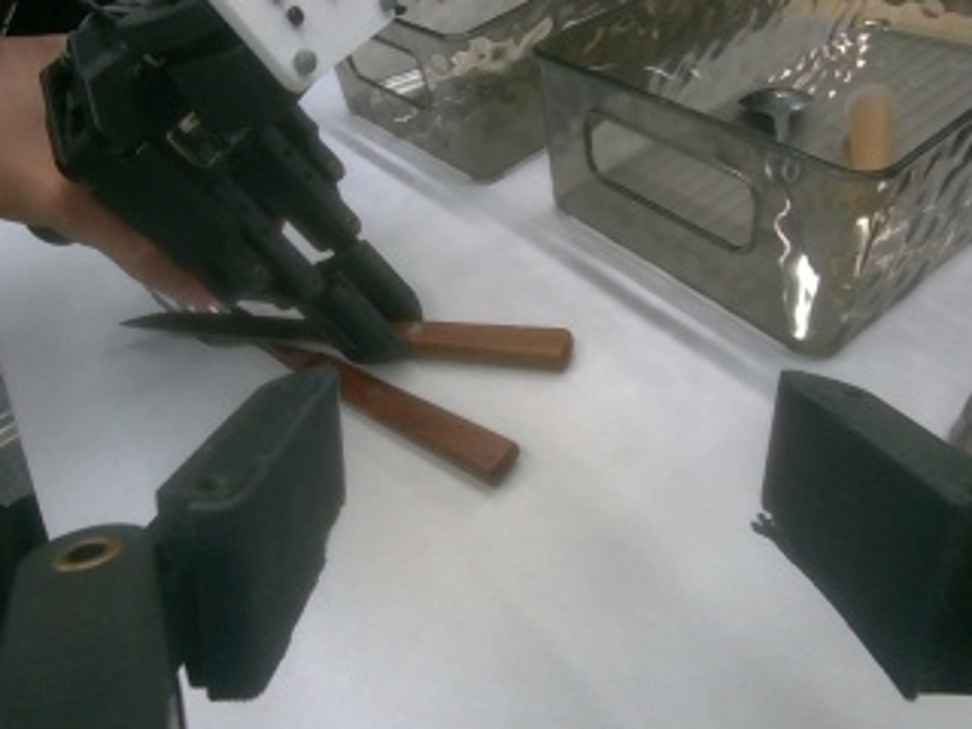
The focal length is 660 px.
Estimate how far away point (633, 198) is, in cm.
26.5
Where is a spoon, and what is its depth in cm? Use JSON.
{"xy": [779, 101], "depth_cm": 32.6}
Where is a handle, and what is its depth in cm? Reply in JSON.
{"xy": [444, 341], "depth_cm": 25.6}
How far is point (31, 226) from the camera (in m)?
0.239
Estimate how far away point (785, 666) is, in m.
0.170
